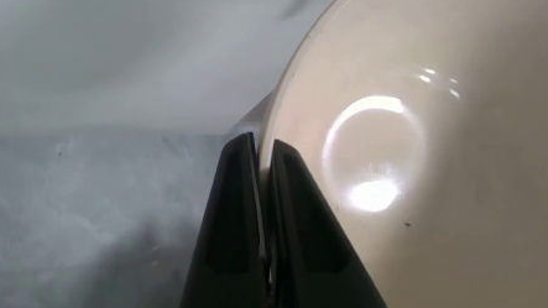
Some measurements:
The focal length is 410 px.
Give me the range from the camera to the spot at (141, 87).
0.488 m

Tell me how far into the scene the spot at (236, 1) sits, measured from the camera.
0.335 m

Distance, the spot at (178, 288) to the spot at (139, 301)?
0.080 m

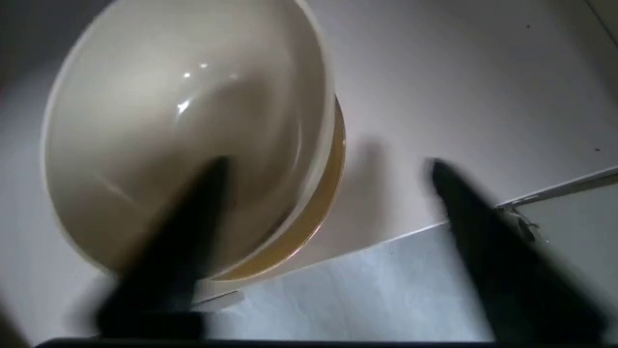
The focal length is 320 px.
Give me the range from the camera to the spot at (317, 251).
0.518 m

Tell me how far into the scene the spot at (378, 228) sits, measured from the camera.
0.496 m

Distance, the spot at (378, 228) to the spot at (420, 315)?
0.203 m

